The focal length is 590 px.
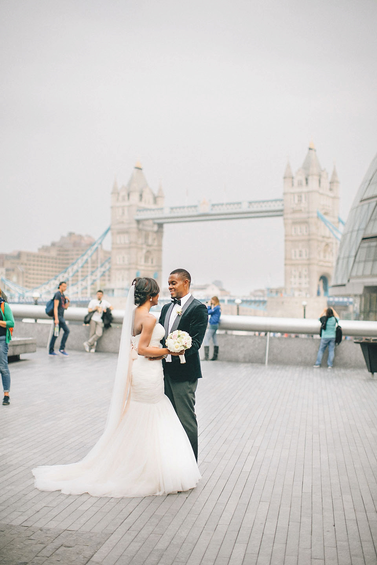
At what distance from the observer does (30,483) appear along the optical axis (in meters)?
4.50

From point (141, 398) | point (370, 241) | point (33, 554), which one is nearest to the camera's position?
point (33, 554)

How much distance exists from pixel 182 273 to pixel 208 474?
5.54 ft

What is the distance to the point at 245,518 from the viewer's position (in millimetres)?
3889

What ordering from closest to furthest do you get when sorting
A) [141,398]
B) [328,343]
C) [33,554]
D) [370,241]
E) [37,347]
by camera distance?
[33,554] < [141,398] < [328,343] < [37,347] < [370,241]

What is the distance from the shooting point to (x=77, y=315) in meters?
13.9

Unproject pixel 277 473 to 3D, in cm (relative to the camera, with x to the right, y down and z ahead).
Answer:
(74, 160, 490)

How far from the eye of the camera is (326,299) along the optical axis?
71.6 metres

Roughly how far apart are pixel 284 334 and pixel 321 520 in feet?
137

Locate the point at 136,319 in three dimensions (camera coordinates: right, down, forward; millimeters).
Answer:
(-402, 284, 4520)

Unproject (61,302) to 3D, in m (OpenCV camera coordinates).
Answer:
(-2.68, 0.42, 12.37)

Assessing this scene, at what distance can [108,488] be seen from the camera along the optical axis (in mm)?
4273

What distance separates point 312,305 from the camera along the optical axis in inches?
2776

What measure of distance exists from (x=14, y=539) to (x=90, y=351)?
9992 millimetres

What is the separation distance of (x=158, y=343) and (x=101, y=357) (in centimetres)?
819

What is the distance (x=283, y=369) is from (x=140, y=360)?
24.6 feet

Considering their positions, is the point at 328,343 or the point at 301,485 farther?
the point at 328,343

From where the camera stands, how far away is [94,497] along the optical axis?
167 inches

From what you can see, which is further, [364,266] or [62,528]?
[364,266]

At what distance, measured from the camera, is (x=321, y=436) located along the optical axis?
621 centimetres

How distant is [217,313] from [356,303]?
1973cm

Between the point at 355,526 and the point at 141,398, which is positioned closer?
the point at 355,526

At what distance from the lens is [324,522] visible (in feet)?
12.6
